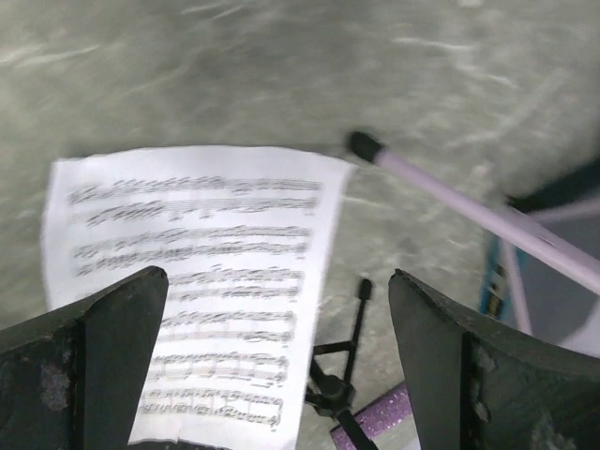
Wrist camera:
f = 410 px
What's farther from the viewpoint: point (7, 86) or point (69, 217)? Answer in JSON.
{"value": "point (69, 217)"}
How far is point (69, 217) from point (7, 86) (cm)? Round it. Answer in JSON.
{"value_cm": 8}
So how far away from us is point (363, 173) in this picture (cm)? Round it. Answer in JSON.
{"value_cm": 35}
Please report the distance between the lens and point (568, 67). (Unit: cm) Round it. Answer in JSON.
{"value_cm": 40}
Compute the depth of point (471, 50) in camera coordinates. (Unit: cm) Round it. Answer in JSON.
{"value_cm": 33}
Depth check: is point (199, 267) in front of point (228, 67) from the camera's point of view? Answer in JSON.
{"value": false}
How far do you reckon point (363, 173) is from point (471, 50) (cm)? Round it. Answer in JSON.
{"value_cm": 13}
